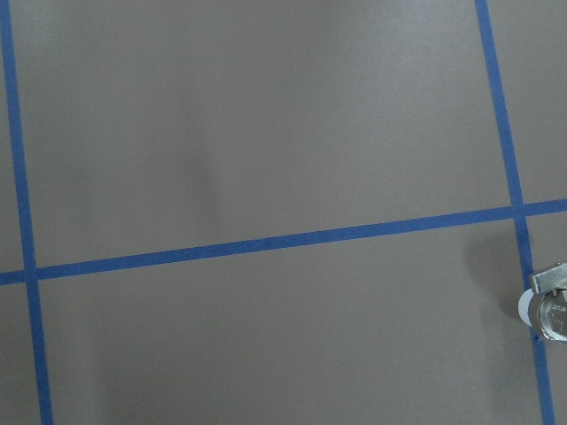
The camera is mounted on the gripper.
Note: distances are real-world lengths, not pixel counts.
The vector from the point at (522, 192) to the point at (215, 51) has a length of 11 in.
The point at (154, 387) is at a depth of 13 in.
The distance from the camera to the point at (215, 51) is 13 in.
